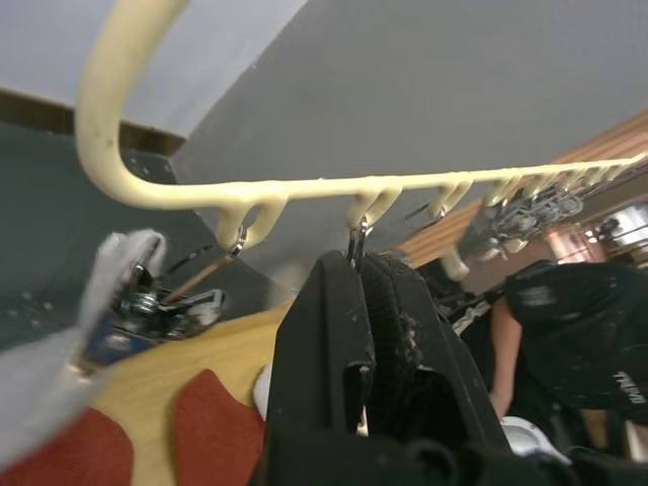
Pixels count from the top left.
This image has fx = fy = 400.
the clip @ [357, 240] depth (from camera) - 0.097 m
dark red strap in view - 0
